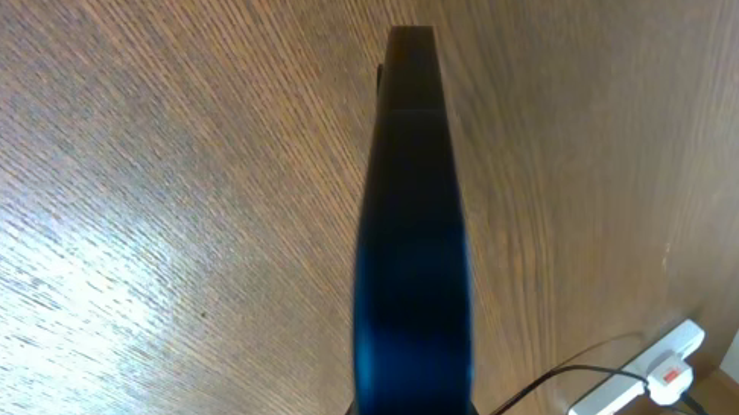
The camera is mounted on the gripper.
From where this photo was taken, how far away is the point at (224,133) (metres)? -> 0.186 m
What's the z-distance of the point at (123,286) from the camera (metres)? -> 0.205 m
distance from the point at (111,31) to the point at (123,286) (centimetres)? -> 10.0 cm
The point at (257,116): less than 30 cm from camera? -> yes
